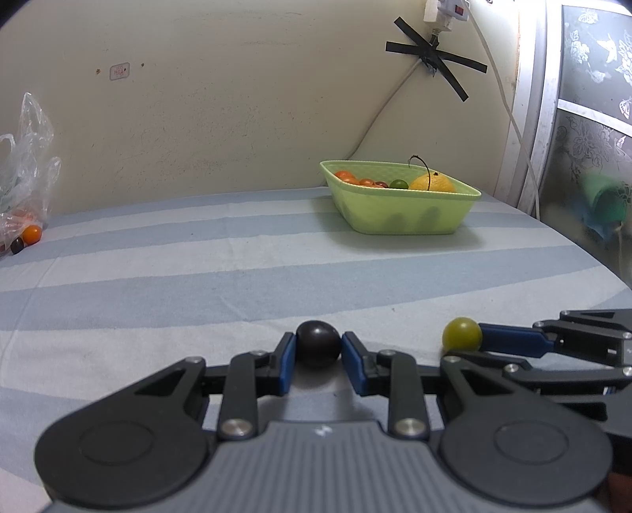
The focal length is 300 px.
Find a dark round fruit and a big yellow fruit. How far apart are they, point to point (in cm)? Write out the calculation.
Dark round fruit: at (319, 342), depth ≈ 14.1 cm
Big yellow fruit: at (439, 182), depth ≈ 30.4 cm
Gap in the image plane ≈ 19.1 cm
Depth gap = 30.4 − 14.1 = 16.3 cm
Distance = √(gap in the image plane² + depth gap²) = √(19.1² + 16.3²) = 25.1 cm
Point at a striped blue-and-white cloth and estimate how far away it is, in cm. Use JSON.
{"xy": [121, 293], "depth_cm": 19.4}
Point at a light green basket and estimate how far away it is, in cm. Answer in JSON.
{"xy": [376, 210], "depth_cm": 27.8}
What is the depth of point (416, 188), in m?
0.316
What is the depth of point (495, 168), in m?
0.548
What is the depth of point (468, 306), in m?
0.206
